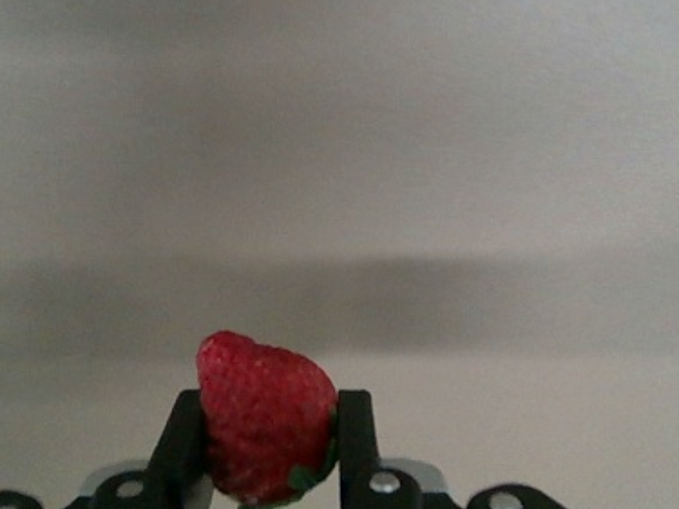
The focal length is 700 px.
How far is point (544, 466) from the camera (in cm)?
22.9
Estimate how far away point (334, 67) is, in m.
0.17
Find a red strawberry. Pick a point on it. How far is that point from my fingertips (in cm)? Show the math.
Where the fingertips would meet: at (275, 428), depth ≈ 16.4 cm
Red strawberry: at (267, 397), depth ≈ 13.5 cm
Forward = object depth - fingertip depth = 13.5 - 16.4 = -2.9 cm
Right of the fingertips ≈ 0.0 cm
Down from the fingertips ≈ -1.7 cm
Straight-line distance = √(forward² + right² + down²) = √((-2.9)² + 0.0² + (-1.7)²) = 3.4 cm
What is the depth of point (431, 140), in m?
0.18
